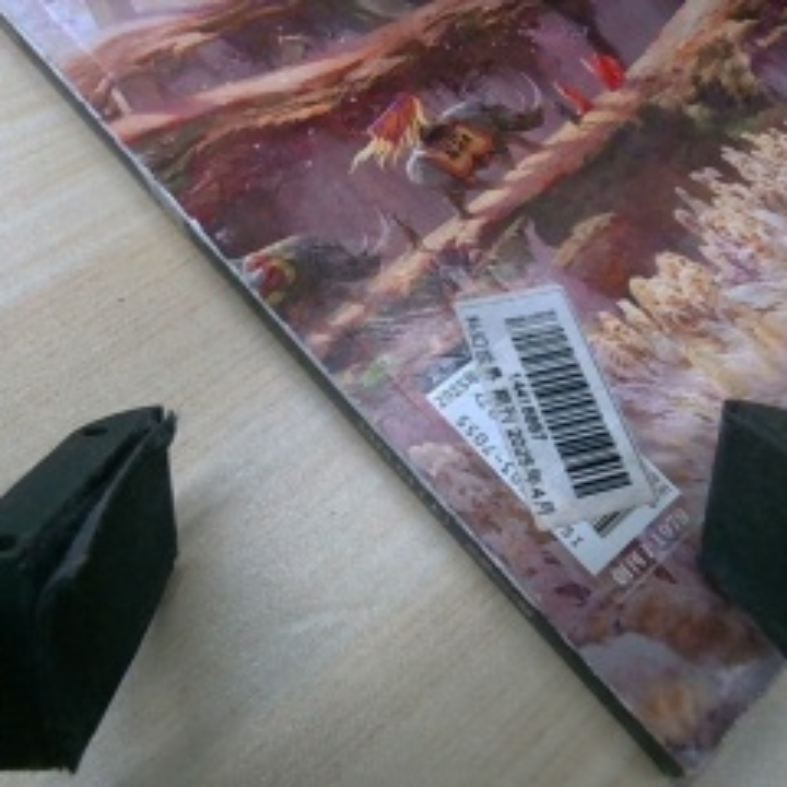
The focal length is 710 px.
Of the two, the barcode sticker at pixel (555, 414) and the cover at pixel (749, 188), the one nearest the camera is the barcode sticker.
